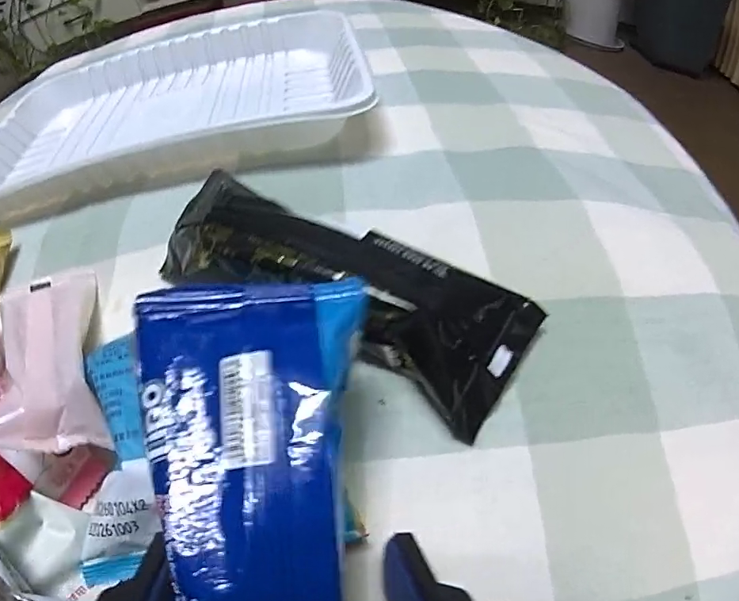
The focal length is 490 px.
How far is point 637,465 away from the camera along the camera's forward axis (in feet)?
0.450

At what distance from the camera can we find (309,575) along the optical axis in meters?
0.085

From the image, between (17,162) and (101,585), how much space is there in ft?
1.111

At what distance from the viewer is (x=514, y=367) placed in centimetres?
15.6

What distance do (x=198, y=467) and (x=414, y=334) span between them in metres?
0.080

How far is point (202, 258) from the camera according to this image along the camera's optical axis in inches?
6.84

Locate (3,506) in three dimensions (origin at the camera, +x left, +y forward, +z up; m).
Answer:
(0.101, 0.097, -0.052)

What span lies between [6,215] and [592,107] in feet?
1.232

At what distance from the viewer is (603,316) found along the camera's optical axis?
0.174m

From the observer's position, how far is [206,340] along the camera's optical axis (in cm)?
10.2

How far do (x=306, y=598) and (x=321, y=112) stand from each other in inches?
7.91

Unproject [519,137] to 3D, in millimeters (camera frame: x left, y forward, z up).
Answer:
(-85, 253, 93)

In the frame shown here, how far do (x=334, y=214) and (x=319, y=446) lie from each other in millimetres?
134

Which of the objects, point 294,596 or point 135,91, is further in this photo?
point 135,91

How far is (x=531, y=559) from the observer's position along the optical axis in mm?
120

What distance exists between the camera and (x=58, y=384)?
132 mm

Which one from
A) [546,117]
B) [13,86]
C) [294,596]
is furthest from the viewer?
[13,86]

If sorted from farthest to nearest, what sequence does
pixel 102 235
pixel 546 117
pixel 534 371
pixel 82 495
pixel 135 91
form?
1. pixel 135 91
2. pixel 546 117
3. pixel 102 235
4. pixel 534 371
5. pixel 82 495

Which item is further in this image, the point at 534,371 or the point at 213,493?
the point at 534,371

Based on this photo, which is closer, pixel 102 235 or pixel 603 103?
pixel 102 235

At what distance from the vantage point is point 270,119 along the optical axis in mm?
218

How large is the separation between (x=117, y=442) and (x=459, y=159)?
0.656 ft

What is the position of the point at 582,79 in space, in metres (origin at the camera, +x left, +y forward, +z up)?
(-0.166, 0.319, 0.175)
